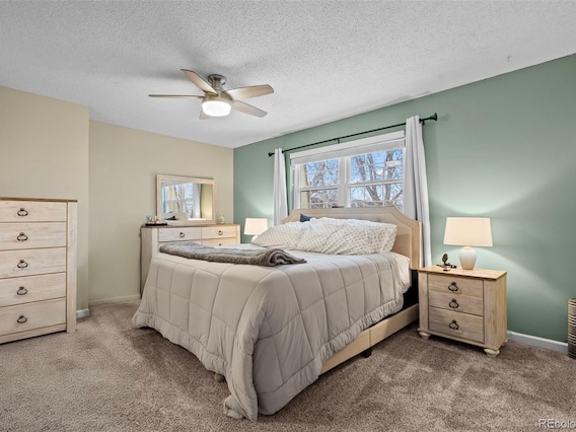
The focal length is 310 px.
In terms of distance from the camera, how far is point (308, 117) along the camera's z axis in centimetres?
401

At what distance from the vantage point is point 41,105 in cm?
318

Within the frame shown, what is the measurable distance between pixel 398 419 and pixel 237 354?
908 millimetres

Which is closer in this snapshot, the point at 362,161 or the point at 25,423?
the point at 25,423

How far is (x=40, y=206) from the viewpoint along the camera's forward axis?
109 inches

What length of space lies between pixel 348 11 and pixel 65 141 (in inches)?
126

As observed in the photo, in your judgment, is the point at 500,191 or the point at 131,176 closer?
the point at 500,191

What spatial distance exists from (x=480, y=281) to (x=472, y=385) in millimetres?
832

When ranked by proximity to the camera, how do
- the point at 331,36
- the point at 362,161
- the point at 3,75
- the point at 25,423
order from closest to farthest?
the point at 25,423
the point at 331,36
the point at 3,75
the point at 362,161

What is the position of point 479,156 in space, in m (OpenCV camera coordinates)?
(1.81, -0.56, 2.96)

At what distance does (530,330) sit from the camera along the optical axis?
268 centimetres

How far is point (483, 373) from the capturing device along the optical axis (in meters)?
2.14

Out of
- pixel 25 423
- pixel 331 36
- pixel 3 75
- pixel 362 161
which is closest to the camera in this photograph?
pixel 25 423

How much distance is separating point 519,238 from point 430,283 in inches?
34.1

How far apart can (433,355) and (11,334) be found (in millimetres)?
3526

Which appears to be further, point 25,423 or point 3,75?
point 3,75

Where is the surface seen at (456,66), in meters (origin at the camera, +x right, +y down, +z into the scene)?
(1.47, -1.30, 2.71)

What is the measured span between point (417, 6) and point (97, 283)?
4502mm

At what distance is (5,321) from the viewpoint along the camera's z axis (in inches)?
101

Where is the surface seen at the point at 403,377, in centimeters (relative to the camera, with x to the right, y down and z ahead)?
(76, 107, 206)

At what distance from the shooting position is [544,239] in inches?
103

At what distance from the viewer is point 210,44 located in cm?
230

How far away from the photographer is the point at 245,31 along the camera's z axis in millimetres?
2176
